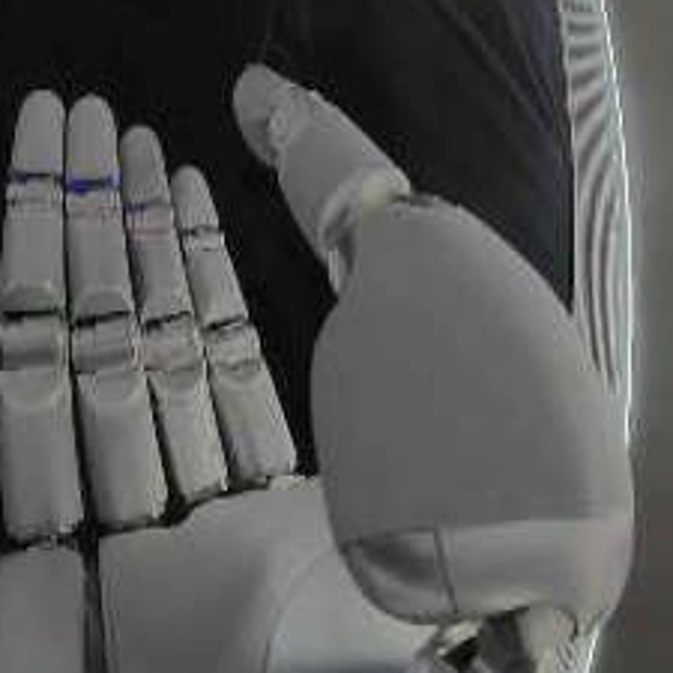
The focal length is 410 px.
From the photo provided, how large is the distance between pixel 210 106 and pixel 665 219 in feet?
4.754

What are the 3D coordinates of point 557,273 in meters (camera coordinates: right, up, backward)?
(0.690, 0.135, -1.161)

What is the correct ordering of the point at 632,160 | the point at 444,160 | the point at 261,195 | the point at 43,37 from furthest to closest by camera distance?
the point at 632,160
the point at 444,160
the point at 261,195
the point at 43,37

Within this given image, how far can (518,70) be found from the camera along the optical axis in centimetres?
106.2

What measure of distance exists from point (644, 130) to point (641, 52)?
276 millimetres

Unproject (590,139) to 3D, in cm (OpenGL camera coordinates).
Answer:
(93.5, 53.2, -123.9)

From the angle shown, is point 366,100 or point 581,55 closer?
point 366,100

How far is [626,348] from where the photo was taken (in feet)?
3.905

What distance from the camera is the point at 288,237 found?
2.051 feet

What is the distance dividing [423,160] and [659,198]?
3.317 feet

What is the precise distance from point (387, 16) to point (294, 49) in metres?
0.268

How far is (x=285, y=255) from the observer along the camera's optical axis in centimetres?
62.6

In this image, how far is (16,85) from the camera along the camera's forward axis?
36.1 cm

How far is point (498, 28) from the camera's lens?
100.5 centimetres

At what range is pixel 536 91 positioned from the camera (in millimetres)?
1127

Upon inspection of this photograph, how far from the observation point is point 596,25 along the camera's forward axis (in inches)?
50.36

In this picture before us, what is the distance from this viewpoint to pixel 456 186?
2.865ft

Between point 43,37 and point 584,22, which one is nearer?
point 43,37

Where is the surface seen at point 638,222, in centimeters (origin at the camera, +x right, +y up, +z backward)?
(107.8, 27.6, -120.0)

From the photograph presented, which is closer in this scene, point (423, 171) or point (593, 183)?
point (423, 171)

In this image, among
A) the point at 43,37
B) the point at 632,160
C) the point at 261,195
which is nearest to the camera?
the point at 43,37

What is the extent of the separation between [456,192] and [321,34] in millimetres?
410

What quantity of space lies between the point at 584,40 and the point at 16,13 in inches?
70.87
